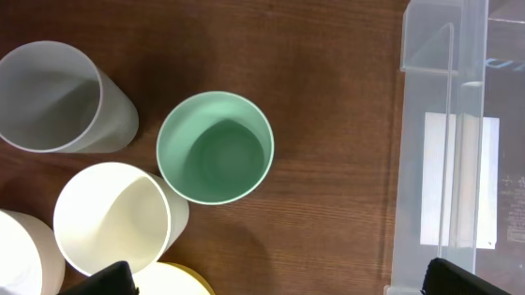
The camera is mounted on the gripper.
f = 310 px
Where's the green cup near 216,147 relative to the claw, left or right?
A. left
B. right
A. left

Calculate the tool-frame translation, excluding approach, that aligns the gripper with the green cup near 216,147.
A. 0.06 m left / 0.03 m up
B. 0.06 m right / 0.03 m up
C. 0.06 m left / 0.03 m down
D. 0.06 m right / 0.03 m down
C. 0.06 m left / 0.03 m down

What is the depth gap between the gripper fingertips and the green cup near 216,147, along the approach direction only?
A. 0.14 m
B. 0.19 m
B. 0.19 m

